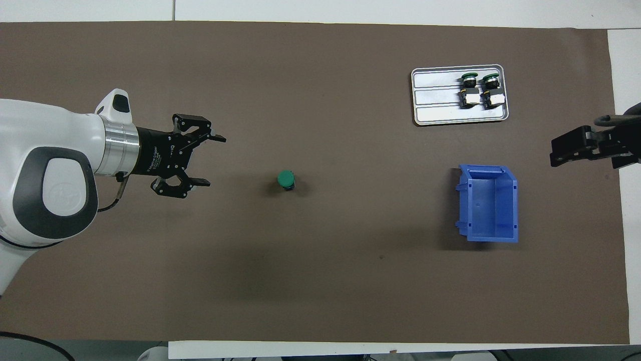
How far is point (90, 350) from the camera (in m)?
1.563
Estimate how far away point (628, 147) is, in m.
0.399
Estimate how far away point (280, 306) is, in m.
0.824
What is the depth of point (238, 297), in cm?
82.8
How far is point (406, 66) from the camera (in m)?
0.881
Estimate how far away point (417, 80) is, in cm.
87.7
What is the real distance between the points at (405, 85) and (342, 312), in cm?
58.5
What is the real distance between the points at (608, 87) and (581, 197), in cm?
29.6
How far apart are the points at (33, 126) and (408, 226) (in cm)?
73.0
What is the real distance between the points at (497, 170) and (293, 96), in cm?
53.1
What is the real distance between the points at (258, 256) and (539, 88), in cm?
82.9
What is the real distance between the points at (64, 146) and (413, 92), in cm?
74.0
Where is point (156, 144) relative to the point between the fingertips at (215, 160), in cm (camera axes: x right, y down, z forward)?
-4.9, -1.8, -13.4
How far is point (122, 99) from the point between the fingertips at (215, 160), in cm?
19.4
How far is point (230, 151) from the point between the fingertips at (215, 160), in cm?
19.8
